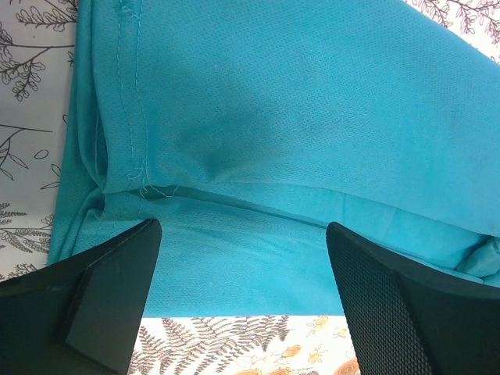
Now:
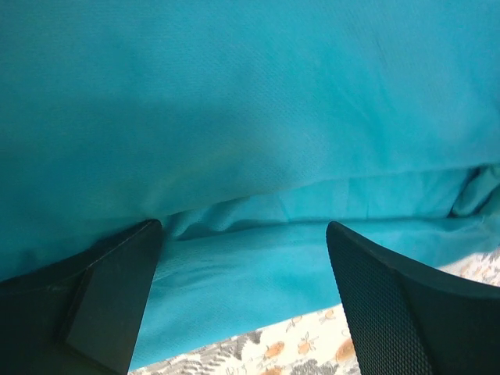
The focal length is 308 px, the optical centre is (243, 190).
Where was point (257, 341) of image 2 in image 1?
[282, 339]
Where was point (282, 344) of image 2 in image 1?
[299, 348]
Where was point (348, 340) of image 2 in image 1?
[348, 362]
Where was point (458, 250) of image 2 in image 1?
hidden
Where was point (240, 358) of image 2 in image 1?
[264, 350]
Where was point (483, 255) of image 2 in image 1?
hidden
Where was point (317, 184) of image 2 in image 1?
[369, 217]
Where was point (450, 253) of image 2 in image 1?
hidden
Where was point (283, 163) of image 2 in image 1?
[355, 195]
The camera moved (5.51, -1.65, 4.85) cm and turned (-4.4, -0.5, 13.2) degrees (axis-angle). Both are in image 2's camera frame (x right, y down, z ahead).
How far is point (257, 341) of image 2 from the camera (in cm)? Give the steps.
Same point in image 1: (282, 339)
Lens distortion: small
Corrected for the turn = (282, 339) rotated by (4.4, 0.5, -13.2) degrees = (313, 299)
Disparity in x = 313 − 257 = 56 px
Pixels from centre = 313 − 243 = 70 px
Depth = (focal length × move right − pixels from centre × move ahead) ÷ disparity = (308 × 5.51 − 70 × 4.85) ÷ 56 = (1697.08 − 339.5) ÷ 56 = 1357.58 ÷ 56 = 24.2 cm
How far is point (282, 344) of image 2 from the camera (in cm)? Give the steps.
Same point in image 1: (299, 348)
Lens distortion: small
Corrected for the turn = (299, 348) rotated by (4.4, 0.5, -13.2) degrees = (331, 303)
Disparity in x = 331 − 282 = 49 px
Pixels from centre = 331 − 243 = 88 px
Depth = (focal length × move right − pixels from centre × move ahead) ÷ disparity = (308 × 5.51 − 88 × 4.85) ÷ 49 = (1697.08 − 426.8) ÷ 49 = 1270.28 ÷ 49 = 25.9 cm
